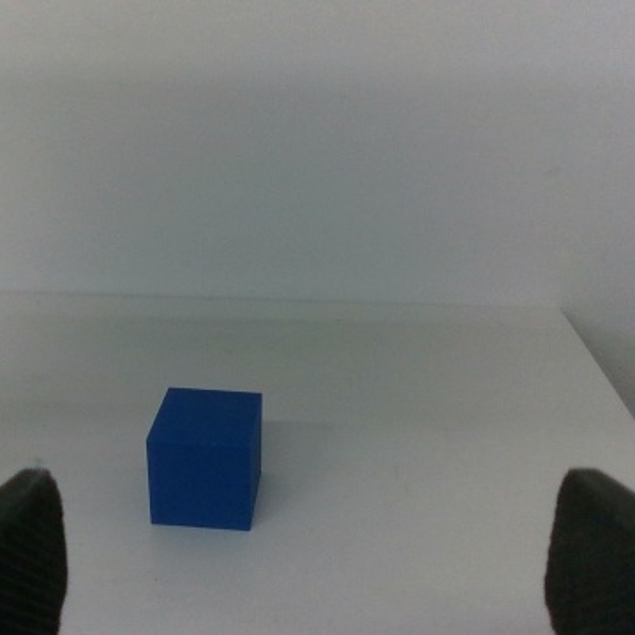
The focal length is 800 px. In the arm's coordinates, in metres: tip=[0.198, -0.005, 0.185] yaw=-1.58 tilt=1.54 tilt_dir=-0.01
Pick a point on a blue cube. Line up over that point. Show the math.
Blue cube: pixel (205, 461)
Going straight down, the gripper lands: below the image
Error right in the image: about -0.034 m
Error up in the image: about 0.227 m
Image right, in the arm's axes = (cos(yaw), sin(yaw)) = (cos(-1.58), sin(-1.58)) = (-0.009, -1.000)
Image up, in the arm's axes = (-sin(yaw), cos(yaw)) = (1.000, -0.009)
Move = error right * image right + error up * image up = -0.034 * (-0.009, -1.000) + 0.227 * (1.000, -0.009) = (0.227, 0.032) m
New position = tip + move = (0.198, -0.005) + (0.227, 0.032) = (0.425, 0.027) m
Length of the move = sqrt(0.227^2 + 0.032^2) = 0.229 m
Lined up before the move (within 0.02 m)? 0.229 >= 0.02, so no
